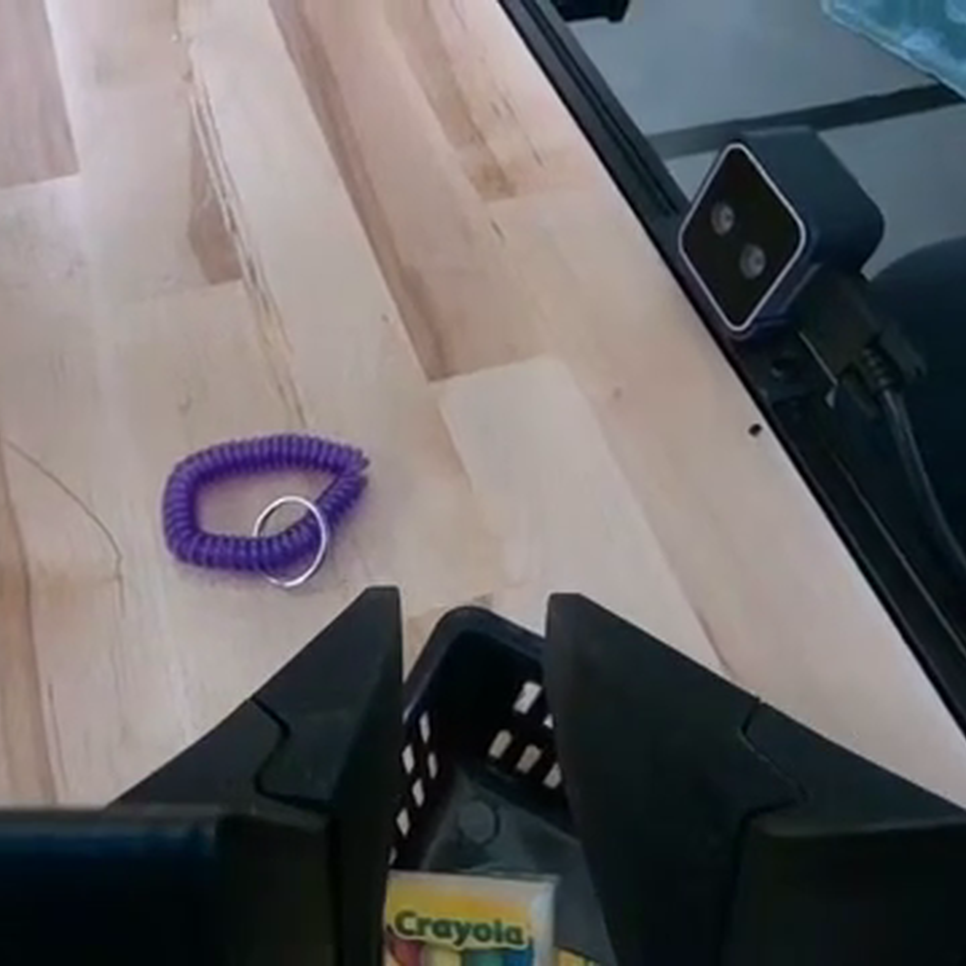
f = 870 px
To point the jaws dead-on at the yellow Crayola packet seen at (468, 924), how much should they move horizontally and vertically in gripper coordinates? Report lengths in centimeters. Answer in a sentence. Aligning the claw with the yellow Crayola packet seen at (468, 924) in the end effector's frame takes 0.4 centimeters right and 7.5 centimeters down.
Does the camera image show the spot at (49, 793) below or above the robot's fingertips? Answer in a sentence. The spot at (49, 793) appears below the robot's fingertips in the camera image.
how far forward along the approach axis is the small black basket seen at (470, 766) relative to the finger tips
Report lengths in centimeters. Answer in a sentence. Moving straight along its axis, the tool tip reaches the level of the small black basket seen at (470, 766) after 6.8 centimeters.
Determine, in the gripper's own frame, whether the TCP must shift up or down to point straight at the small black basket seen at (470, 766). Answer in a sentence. In the gripper's frame, the vertical direction toward the small black basket seen at (470, 766) is down.
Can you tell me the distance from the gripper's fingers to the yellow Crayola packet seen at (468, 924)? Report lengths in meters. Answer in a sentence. The gap between the jaw tips and the yellow Crayola packet seen at (468, 924) is about 0.080 meters.
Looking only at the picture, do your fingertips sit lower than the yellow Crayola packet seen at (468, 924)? No.
